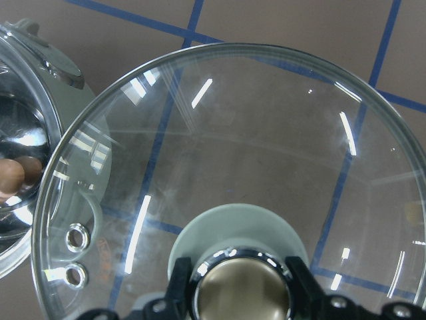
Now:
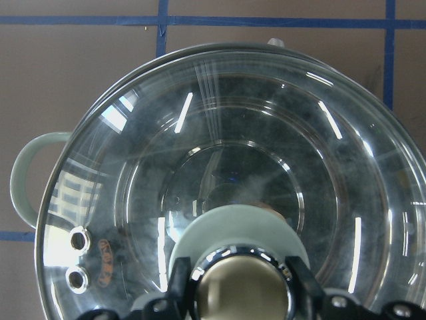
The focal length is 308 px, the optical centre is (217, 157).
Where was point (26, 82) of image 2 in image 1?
out of view
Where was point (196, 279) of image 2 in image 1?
moved
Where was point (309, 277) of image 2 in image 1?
on the gripper
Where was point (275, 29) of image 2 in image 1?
[92, 11]
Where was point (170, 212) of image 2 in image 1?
out of view
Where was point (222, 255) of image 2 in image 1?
moved
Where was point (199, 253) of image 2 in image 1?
moved
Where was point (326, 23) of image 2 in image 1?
[136, 18]
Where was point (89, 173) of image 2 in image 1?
out of view
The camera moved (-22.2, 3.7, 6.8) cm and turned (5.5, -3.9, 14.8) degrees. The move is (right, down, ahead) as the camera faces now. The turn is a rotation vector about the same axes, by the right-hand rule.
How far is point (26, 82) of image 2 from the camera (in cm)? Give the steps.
In image 1: out of view, so can't triangulate
Depth by eye: about 33.6 cm
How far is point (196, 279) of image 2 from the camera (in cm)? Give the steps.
In image 1: it moved, so can't triangulate
Depth by eye: about 12.7 cm
